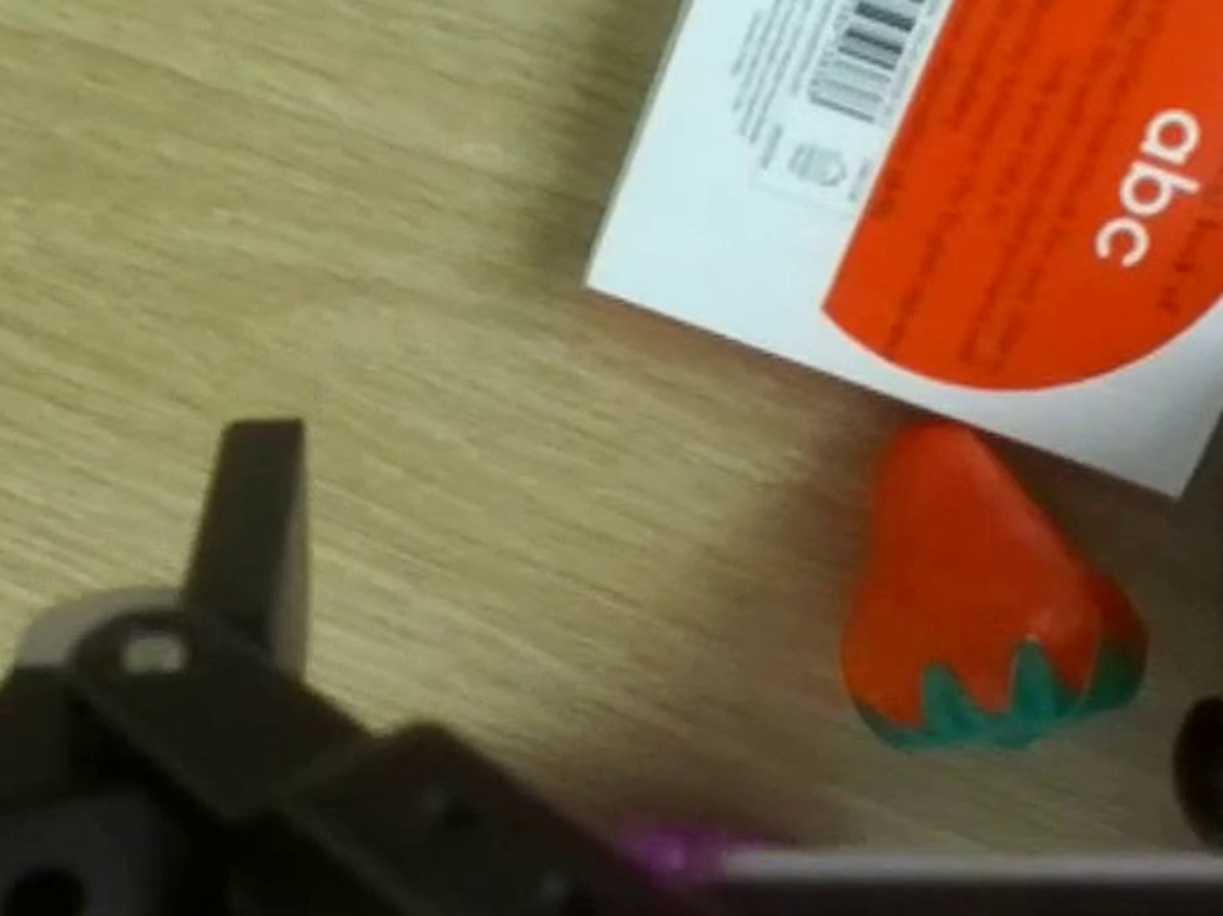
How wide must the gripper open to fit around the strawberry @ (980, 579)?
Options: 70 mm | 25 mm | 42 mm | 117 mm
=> 42 mm
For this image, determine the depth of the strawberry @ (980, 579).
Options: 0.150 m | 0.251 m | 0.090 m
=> 0.251 m
